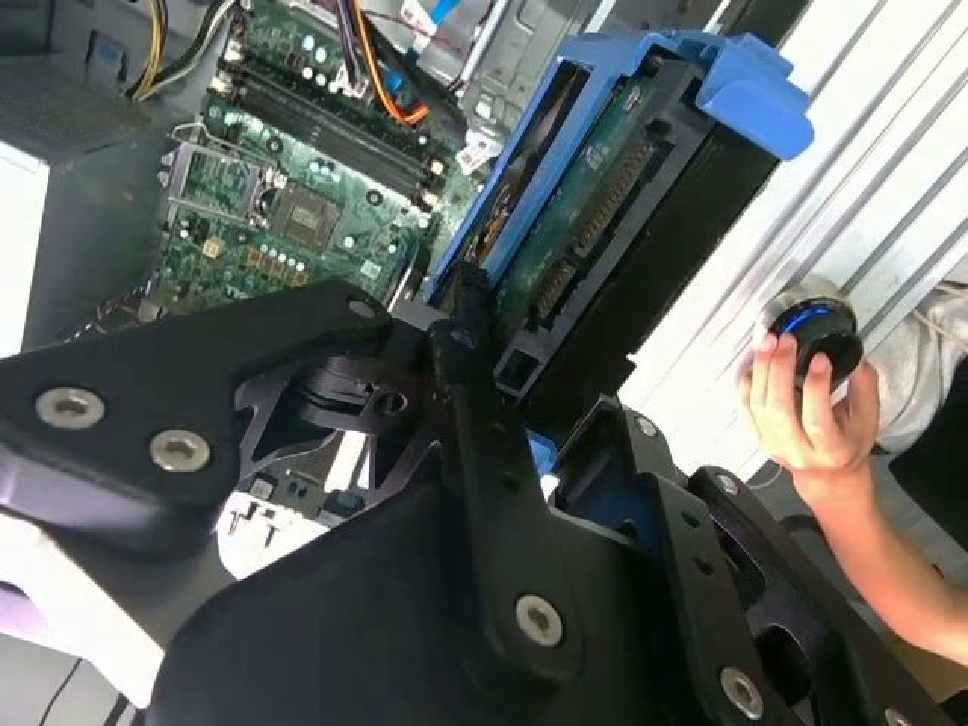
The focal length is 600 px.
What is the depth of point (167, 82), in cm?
38.6
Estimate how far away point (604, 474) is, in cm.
12.1
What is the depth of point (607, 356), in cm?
12.5
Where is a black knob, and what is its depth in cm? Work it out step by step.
Pixel: (812, 338)
Edge pixels: (791, 287), (842, 379)
Span in pixels = sqrt((842 - 791)^2 + (379 - 287)^2) = 105 px
Real span: about 7.8 cm
Depth = focal length * real span / span in pixels = 600 * 7.8 / 105 = 44.6 cm
